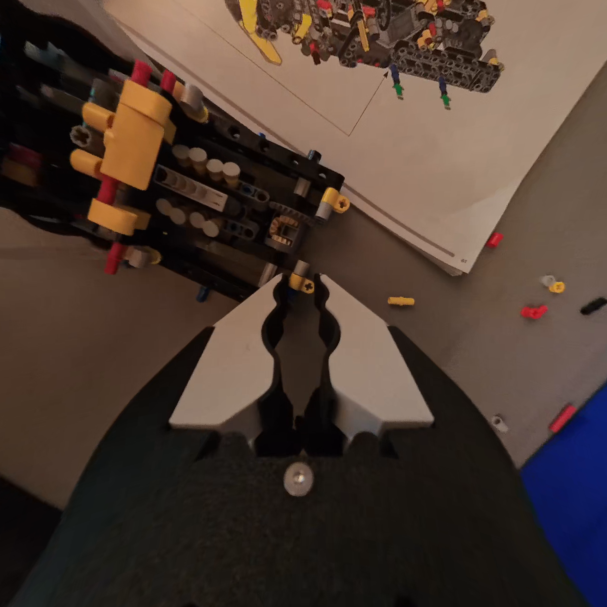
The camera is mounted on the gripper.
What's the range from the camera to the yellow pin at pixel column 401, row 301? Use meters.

approximately 0.168 meters

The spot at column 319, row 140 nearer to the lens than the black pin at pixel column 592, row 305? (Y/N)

Y

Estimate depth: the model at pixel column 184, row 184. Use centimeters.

approximately 11.1 centimeters

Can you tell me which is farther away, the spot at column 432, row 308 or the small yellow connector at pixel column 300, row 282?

the spot at column 432, row 308

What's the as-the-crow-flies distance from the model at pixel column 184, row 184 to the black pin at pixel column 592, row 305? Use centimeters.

approximately 27.0 centimeters

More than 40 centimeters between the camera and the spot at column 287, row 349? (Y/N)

N

